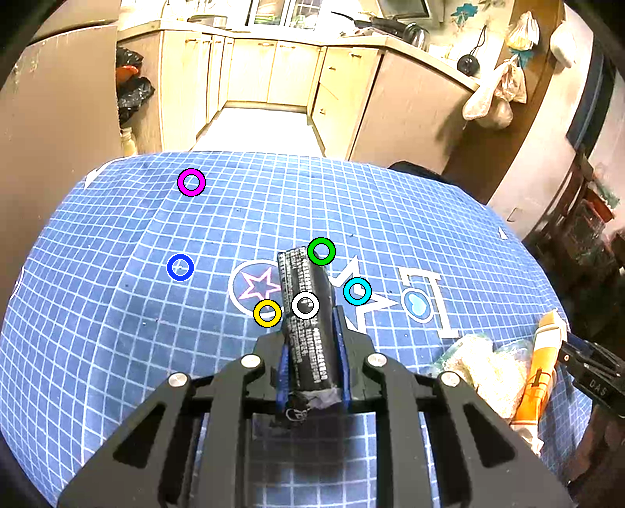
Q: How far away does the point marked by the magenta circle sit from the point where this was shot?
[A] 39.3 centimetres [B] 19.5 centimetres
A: [B] 19.5 centimetres
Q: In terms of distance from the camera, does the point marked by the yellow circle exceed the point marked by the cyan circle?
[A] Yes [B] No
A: [B] No
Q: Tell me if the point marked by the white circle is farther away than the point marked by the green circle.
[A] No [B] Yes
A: [A] No
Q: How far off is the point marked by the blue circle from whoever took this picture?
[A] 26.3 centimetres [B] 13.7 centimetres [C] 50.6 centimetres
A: [B] 13.7 centimetres
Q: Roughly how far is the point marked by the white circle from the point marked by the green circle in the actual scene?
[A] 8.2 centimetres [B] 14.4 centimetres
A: [A] 8.2 centimetres
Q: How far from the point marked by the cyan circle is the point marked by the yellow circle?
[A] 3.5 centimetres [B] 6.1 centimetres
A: [B] 6.1 centimetres
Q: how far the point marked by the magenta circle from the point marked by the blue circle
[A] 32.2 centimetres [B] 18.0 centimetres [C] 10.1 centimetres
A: [C] 10.1 centimetres
